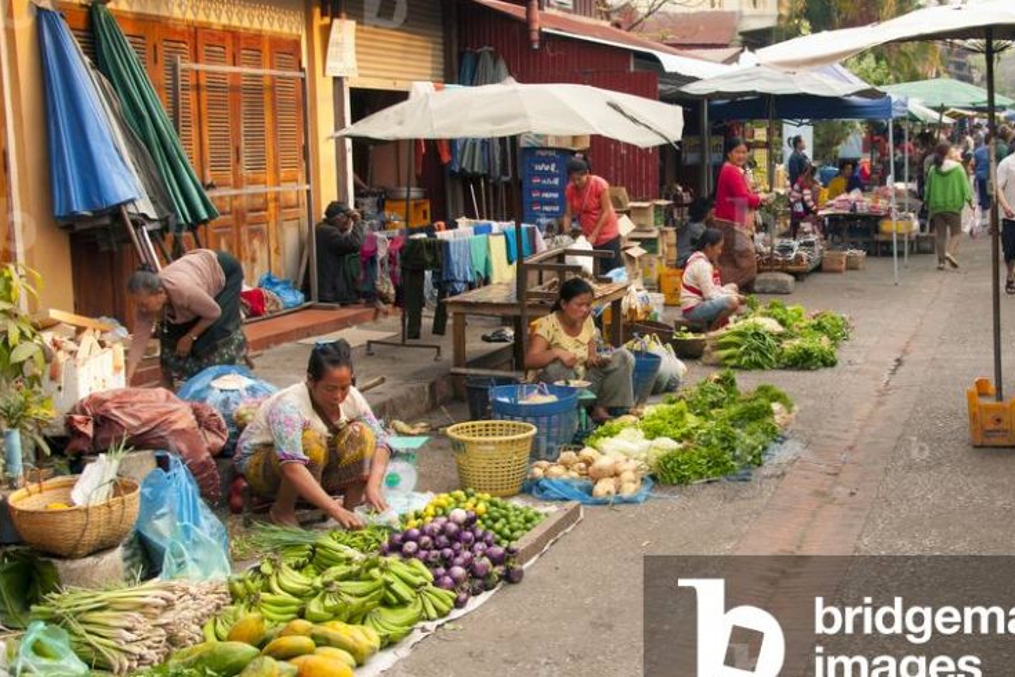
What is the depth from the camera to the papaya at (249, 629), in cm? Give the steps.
Edge pixels: (227, 631), (267, 631)
Real size across the view ≈ 16.1 cm
Size in the image = 267 - 227 = 40 px
Focal length ≈ 1320 px
Distance from the camera = focal length · real size / size in the image = 1320 · 16.1 / 40 = 531.3 cm
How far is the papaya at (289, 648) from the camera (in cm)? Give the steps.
Edge pixels: (263, 653), (313, 641)
Real size across the view ≈ 20.4 cm
Size in the image = √((313 - 263)² + (653 - 641)²) = 51 px
Distance from the camera = focal length · real size / size in the image = 1320 · 20.4 / 51 = 528.0 cm
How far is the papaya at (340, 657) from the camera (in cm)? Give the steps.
Edge pixels: (317, 647), (358, 667)
Real size across the view ≈ 17.7 cm
Size in the image = √((358 - 317)² + (667 - 647)²) = 46 px
Distance from the camera = focal length · real size / size in the image = 1320 · 17.7 / 46 = 507.9 cm
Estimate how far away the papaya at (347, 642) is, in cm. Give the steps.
Edge pixels: (316, 624), (375, 653)
Real size across the view ≈ 26.7 cm
Size in the image = √((375 - 316)² + (653 - 624)²) = 66 px
Distance from the camera = focal length · real size / size in the image = 1320 · 26.7 / 66 = 534.0 cm
